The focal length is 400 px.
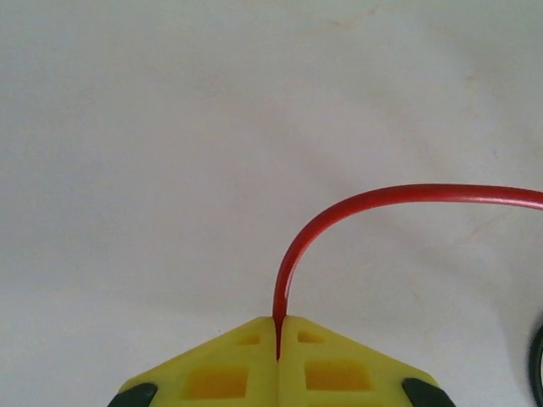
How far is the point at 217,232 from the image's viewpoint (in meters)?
0.149

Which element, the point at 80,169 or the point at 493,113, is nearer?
the point at 493,113

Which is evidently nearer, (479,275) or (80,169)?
(479,275)

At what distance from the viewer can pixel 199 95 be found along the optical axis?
0.498 feet

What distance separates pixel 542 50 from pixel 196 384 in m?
0.150

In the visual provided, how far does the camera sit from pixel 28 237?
6.39 inches

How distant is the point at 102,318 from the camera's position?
15.6 cm

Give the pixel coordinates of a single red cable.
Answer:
(373, 199)

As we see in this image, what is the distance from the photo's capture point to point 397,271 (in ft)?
0.456

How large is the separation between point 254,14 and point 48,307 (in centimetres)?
14.3

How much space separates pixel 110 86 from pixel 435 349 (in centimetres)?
15.8

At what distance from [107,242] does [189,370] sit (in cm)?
10.2

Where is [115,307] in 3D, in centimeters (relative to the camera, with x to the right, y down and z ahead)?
(-6.1, 4.1, 15.5)

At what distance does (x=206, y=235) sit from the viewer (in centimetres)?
15.0

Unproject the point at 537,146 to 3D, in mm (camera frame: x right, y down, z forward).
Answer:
(91, -20, 132)

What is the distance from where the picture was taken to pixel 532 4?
0.438 ft

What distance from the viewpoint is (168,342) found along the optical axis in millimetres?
152

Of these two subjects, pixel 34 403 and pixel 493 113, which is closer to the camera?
pixel 493 113
